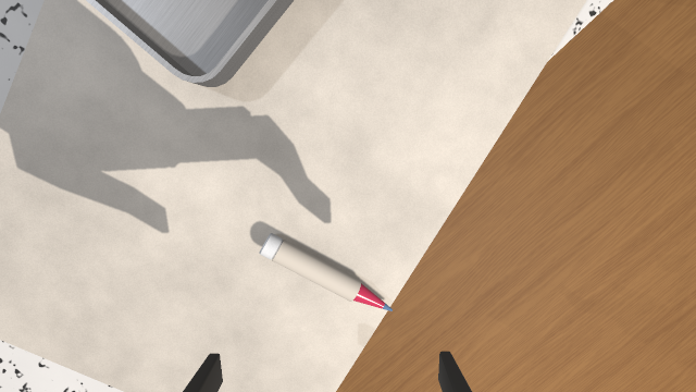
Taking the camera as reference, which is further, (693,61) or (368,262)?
(693,61)

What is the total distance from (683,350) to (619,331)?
21.6 centimetres

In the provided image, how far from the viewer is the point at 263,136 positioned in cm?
20.1

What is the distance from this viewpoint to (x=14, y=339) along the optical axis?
218 mm

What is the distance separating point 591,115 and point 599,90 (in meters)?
0.061

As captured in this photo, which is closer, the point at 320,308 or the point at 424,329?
the point at 320,308

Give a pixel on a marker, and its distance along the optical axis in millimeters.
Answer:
(319, 271), 204 millimeters

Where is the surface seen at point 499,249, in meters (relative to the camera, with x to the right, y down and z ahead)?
(0.403, 0.143, 0.915)

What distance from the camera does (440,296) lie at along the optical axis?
93.5 cm

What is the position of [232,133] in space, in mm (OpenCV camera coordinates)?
(-67, -36, 199)

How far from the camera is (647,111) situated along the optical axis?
0.860 m

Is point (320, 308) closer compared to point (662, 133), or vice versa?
point (320, 308)

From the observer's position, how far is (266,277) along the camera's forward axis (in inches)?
8.59

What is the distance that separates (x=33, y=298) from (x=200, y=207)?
0.121 meters

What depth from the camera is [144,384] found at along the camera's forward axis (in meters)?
0.229

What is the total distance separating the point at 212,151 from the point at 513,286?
0.949 m

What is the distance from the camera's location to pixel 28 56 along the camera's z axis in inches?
7.33

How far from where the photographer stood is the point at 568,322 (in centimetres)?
97.0
